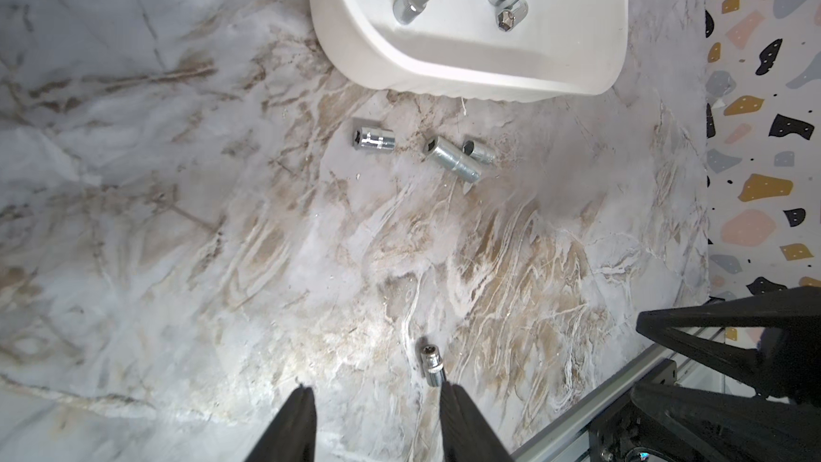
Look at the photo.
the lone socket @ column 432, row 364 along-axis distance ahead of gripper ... 4.0 inches
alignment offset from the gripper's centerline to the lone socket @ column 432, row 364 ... right: 1.5 inches, down: 4.1 inches
